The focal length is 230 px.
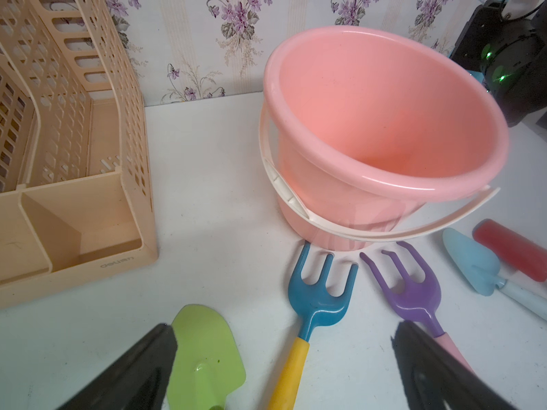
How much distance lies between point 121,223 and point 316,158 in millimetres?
272

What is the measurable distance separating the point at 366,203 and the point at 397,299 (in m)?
0.157

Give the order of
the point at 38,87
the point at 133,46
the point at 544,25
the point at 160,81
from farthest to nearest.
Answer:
the point at 160,81 → the point at 133,46 → the point at 38,87 → the point at 544,25

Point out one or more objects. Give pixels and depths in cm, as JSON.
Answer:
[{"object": "green shovel", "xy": [207, 358], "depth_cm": 23.7}]

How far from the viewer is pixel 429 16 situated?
0.518 m

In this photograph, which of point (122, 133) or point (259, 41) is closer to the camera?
point (122, 133)

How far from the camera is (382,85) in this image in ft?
0.905

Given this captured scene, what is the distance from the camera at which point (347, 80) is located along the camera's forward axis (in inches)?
11.10

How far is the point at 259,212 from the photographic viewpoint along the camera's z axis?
1.103 ft

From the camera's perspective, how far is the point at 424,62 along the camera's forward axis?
239mm

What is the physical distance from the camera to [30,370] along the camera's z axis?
0.234 metres

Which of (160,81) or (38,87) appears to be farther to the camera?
(160,81)

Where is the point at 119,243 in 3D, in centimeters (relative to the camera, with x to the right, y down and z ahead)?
(-18.8, 4.4, 29.4)

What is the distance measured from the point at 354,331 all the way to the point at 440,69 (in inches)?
11.27

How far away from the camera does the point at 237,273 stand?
0.955 ft

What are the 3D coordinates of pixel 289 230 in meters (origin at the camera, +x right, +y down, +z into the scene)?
(0.023, 0.033, 0.325)

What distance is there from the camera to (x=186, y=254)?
0.299 metres

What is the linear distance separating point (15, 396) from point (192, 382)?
6.19 inches
